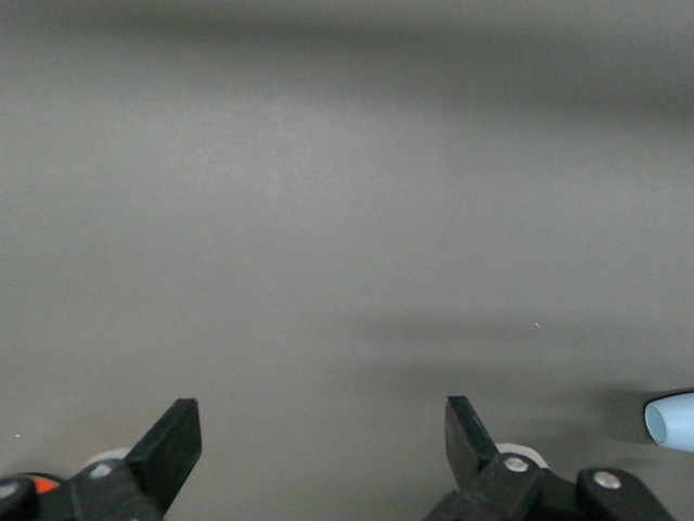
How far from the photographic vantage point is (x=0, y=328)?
0.563m

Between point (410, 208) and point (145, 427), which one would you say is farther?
point (145, 427)

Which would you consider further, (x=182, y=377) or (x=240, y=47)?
(x=182, y=377)

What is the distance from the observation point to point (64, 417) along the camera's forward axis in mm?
575

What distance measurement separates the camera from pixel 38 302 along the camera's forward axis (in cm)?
55.8

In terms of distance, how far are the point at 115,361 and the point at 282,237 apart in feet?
0.937

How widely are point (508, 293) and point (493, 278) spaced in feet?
0.090

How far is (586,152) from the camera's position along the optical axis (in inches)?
20.65

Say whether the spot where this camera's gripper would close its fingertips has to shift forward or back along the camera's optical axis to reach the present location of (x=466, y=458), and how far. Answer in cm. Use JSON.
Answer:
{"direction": "back", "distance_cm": 4.1}

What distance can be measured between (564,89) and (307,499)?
63.7cm

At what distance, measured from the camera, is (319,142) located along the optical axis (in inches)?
20.84

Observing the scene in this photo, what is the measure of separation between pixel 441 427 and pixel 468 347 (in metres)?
0.115

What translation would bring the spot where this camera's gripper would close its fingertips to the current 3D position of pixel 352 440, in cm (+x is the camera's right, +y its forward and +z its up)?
(1.4, 40.6, -17.6)

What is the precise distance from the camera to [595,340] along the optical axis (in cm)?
55.0

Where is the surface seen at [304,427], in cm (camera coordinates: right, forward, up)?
(-6.3, 57.0, -22.0)

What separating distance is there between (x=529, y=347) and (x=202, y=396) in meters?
0.443

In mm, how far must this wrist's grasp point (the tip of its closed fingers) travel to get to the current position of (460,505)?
87

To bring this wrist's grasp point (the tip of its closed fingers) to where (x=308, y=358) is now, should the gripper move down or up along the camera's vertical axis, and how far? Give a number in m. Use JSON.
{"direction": "down", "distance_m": 0.062}

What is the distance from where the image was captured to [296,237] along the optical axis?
21.35 inches

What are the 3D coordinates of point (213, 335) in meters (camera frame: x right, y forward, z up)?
(-0.183, 0.558, -0.094)

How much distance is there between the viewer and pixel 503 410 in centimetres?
56.2

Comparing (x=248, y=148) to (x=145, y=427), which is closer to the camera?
(x=248, y=148)

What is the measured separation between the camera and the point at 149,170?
21.13 inches

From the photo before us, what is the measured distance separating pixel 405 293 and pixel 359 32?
13.03 inches

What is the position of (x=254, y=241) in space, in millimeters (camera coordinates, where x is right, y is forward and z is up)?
(-124, 544, 31)
